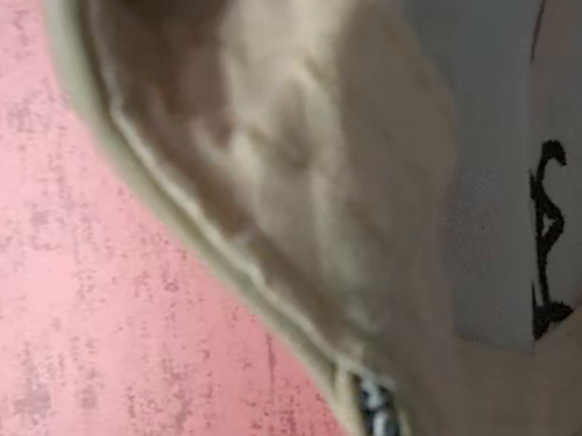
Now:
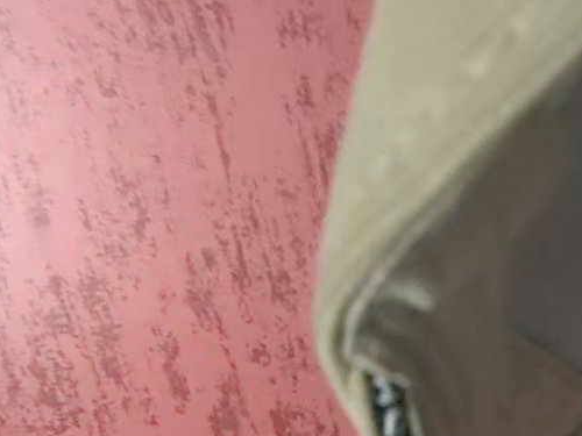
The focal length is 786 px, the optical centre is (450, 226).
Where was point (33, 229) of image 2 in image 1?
[79, 410]
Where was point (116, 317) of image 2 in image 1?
out of view
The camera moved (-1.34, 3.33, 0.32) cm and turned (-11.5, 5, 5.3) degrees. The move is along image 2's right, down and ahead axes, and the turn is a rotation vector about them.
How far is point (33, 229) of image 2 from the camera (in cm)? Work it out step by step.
In image 1: (79, 410)
Lens distortion: small, but non-square pixels can throw off triangulation
Depth by eye ≈ 51.2 cm
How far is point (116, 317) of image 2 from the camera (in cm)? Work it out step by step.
In image 1: out of view, so can't triangulate
Depth by eye ≈ 53.7 cm
